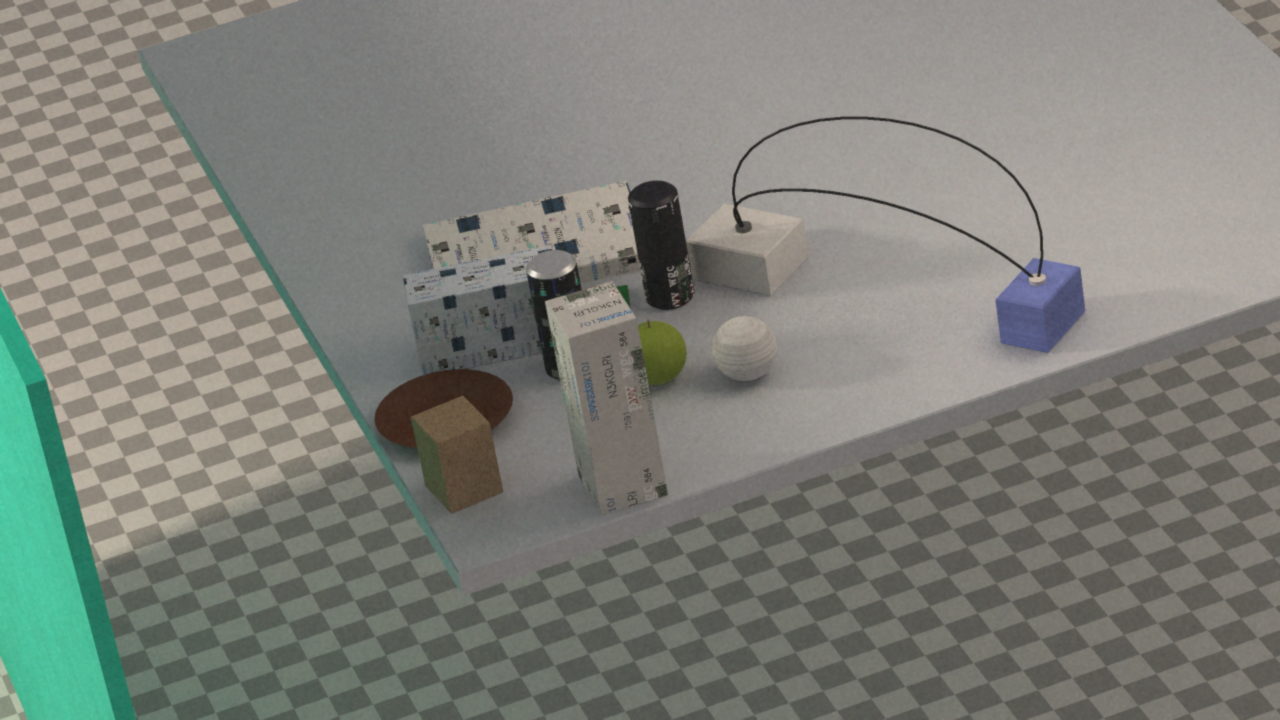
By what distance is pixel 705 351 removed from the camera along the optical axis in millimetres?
4764

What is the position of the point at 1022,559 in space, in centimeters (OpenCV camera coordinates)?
(47.0, 24.5, 560.0)

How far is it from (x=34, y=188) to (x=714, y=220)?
6.933 feet

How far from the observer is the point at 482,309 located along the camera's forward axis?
4.770 m

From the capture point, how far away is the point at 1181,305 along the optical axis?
15.424 ft

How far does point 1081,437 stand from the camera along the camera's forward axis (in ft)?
19.034

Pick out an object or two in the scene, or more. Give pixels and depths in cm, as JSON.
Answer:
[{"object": "plate", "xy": [438, 393], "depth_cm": 476.3}, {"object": "can", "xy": [661, 244], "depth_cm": 479.5}]

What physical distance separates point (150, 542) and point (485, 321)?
1.268m

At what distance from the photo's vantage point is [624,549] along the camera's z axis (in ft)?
18.852

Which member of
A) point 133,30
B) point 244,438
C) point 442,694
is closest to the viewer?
point 442,694

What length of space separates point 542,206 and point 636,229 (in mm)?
249

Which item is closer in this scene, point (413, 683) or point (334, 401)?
point (413, 683)

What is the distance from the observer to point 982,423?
5.862m

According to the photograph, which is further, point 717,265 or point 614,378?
point 717,265

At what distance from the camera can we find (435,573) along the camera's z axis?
5764 mm

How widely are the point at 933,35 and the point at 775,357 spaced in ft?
2.308

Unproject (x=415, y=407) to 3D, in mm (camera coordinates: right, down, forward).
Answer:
(-234, 50, 4751)

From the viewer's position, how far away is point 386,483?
234.37 inches
